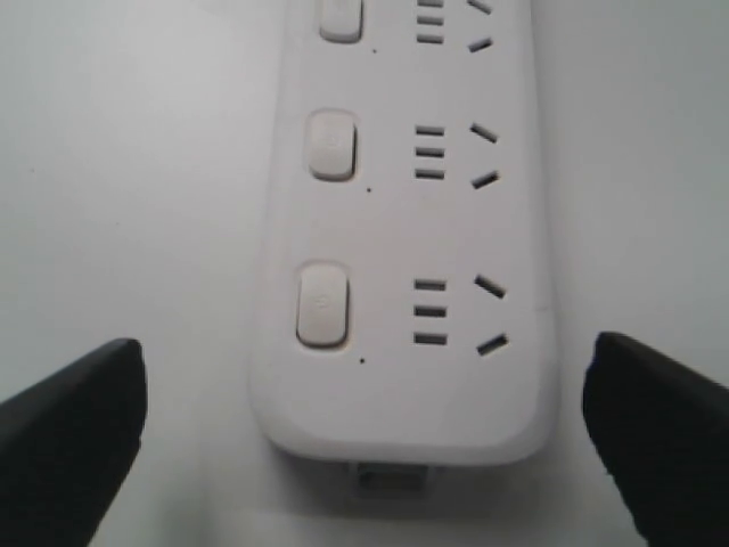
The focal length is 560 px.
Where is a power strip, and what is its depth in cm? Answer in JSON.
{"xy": [403, 350], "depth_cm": 12.0}
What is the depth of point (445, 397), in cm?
11.7
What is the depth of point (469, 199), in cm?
13.5
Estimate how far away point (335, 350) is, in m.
0.119
